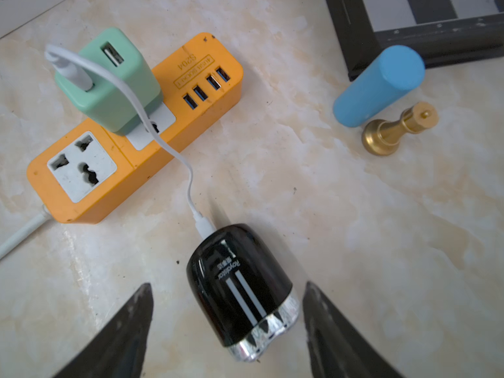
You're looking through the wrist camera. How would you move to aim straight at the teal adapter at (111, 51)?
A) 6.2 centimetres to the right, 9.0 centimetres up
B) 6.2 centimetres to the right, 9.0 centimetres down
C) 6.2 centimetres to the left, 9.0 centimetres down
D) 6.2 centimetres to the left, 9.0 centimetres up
D)

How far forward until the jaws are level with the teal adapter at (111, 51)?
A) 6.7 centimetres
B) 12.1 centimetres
A)

